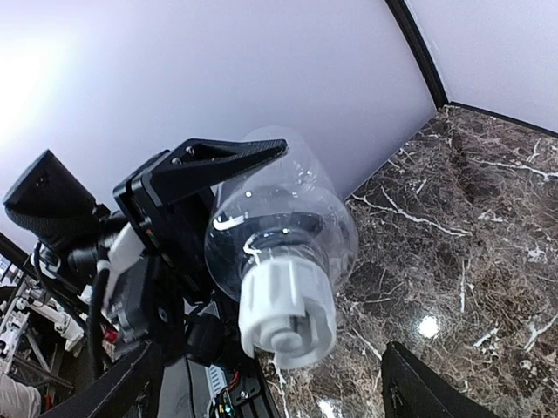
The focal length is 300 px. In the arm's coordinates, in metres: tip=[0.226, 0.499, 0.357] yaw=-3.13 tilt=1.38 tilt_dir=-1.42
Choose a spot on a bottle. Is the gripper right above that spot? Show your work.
Bottle: at (282, 237)
Where the gripper would land: (271, 361)
Offset right in the picture ≈ 0.016 m
Offset up in the picture ≈ 0.037 m
Picture right, in the arm's axes = (cos(yaw), sin(yaw)) = (cos(-3.13), sin(-3.13)) = (-1.000, -0.012)
Picture up, in the arm's axes = (-sin(yaw), cos(yaw)) = (0.012, -1.000)
Move = offset right × picture right + offset up × picture up = 0.016 × (-1.000, -0.012) + 0.037 × (0.012, -1.000) = (-0.016, -0.037) m
Target = tip + move = (0.226, 0.499) + (-0.016, -0.037) = (0.210, 0.462) m
Distance to move = √((-0.016)² + (-0.037)²) = 0.040 m
Lined up (within 0.02 m)? 0.040 ≥ 0.02, so no
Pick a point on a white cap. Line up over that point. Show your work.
White cap: at (288, 306)
Where the gripper would land: (271, 361)
Offset right in the picture ≈ 0.019 m
Offset up in the picture ≈ 0.006 m
Picture right, in the arm's axes = (cos(yaw), sin(yaw)) = (cos(-3.13), sin(-3.13)) = (-1.000, -0.012)
Picture up, in the arm's axes = (-sin(yaw), cos(yaw)) = (0.012, -1.000)
Move = offset right × picture right + offset up × picture up = 0.019 × (-1.000, -0.012) + 0.006 × (0.012, -1.000) = (-0.019, -0.006) m
Target = tip + move = (0.226, 0.499) + (-0.019, -0.006) = (0.207, 0.493) m
Distance to move = √((-0.019)² + (-0.006)²) = 0.01992 m
Lined up already (within 0.02 m)? 0.01992 < 0.02, so yes
